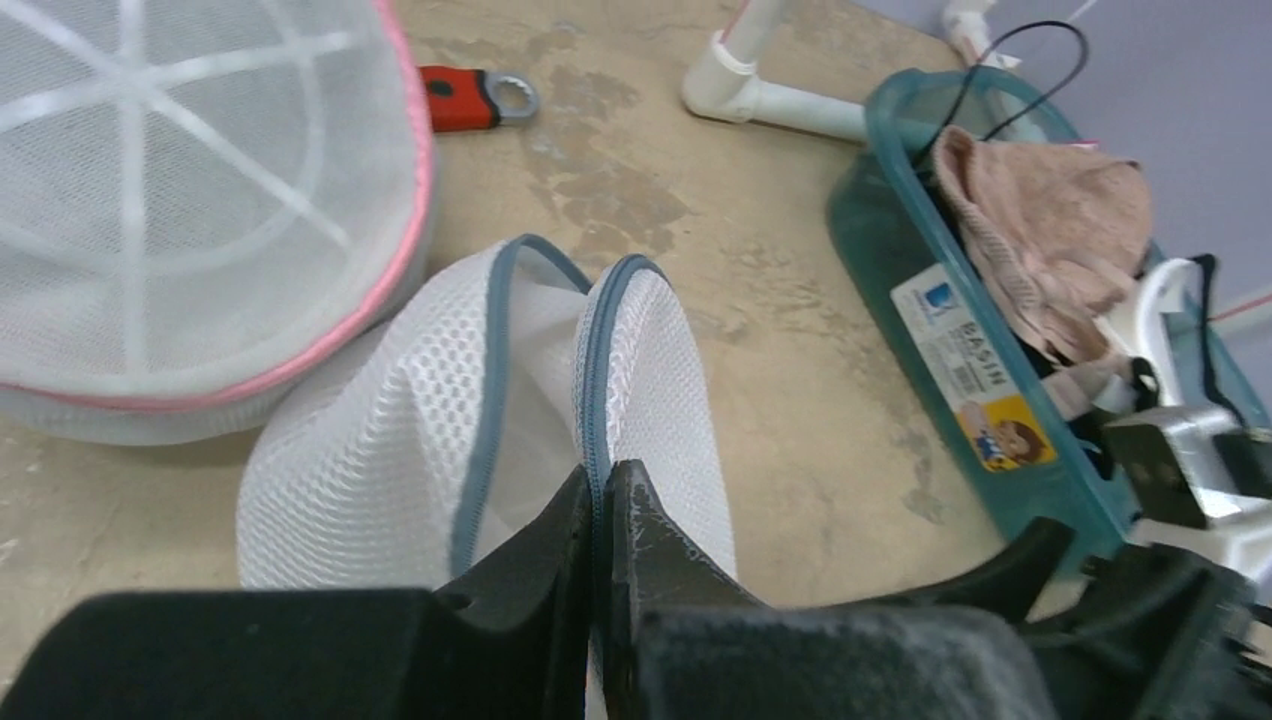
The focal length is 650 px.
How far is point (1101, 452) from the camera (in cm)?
36.4
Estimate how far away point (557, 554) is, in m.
0.094
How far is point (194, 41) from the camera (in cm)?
16.2
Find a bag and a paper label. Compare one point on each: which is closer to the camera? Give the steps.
Bag: at (527, 375), depth: about 16.0 cm
Paper label: at (983, 396), depth: about 36.7 cm
Depths: 16.0 < 36.7
Closer: bag
